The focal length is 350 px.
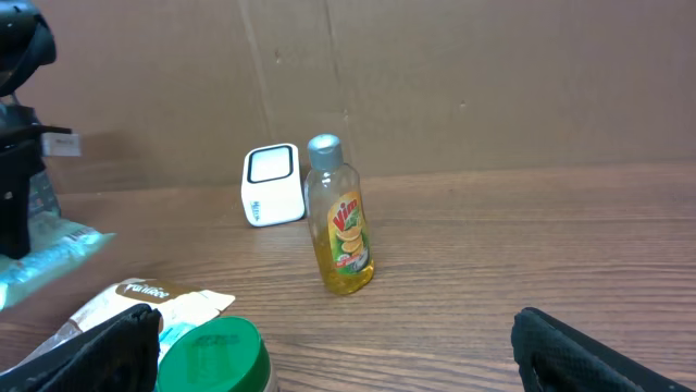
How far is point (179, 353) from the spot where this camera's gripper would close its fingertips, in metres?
0.181

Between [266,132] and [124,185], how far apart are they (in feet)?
1.313

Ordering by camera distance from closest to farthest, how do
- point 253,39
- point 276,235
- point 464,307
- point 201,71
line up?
1. point 464,307
2. point 276,235
3. point 253,39
4. point 201,71

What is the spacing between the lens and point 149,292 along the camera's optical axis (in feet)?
1.261

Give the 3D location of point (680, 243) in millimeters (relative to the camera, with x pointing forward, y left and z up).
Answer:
(359, -345, -50)

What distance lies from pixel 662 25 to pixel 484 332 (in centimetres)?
46.5

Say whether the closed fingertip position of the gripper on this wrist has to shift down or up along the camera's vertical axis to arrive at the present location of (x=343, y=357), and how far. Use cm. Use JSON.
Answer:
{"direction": "down", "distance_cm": 10.5}

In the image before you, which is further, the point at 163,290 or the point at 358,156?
the point at 358,156

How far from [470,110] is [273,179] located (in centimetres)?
32.2

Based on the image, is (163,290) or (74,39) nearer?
(163,290)

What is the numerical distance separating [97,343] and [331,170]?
0.872ft

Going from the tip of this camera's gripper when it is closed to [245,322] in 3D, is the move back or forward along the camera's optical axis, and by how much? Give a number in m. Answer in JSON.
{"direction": "forward", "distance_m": 0.146}

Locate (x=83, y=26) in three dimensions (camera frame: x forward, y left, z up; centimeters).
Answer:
(64.9, 48.7, 31.2)

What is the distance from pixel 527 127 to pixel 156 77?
659 mm

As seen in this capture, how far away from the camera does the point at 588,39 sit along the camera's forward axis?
1.552ft

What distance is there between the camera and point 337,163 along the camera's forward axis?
32.9cm

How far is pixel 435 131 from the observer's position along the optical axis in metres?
0.577

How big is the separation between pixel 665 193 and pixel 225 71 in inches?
26.68

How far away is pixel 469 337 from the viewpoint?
11.78 inches

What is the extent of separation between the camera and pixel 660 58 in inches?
18.26

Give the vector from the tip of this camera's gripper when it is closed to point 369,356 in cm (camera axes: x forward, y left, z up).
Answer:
(20.4, -2.1, -10.3)

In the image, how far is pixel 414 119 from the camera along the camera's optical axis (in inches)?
22.73

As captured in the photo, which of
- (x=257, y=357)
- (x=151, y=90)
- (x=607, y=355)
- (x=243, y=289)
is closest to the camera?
(x=607, y=355)

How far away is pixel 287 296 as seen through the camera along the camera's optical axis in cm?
38.5

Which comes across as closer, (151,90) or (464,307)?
(464,307)

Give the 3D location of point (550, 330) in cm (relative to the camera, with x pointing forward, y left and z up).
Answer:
(8.1, -4.8, -3.2)

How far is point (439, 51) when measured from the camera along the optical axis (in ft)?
1.719
